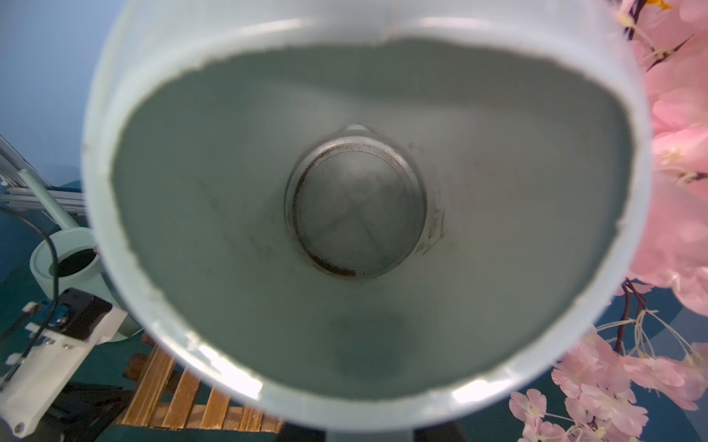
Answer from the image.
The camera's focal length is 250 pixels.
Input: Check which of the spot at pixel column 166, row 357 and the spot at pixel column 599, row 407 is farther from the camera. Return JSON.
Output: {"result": "spot at pixel column 166, row 357"}
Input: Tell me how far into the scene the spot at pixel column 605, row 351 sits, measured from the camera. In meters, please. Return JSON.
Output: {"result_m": 0.213}
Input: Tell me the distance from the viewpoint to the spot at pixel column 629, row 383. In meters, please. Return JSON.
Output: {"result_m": 0.206}
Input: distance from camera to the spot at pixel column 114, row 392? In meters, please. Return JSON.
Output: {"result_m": 0.235}
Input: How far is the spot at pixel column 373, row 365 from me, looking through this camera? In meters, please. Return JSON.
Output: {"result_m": 0.066}
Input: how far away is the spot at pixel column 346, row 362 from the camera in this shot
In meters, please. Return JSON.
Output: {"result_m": 0.066}
